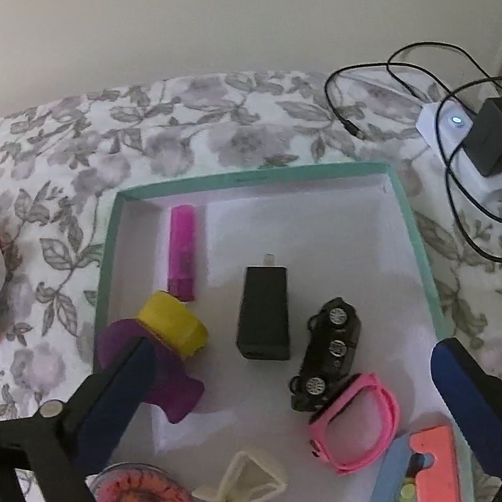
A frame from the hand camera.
estimated width of the black toy car	3 cm
Euclidean the pink wristband at (388, 408)–the black toy car at (334, 327)	6 cm
the black toy car z-depth	19 cm
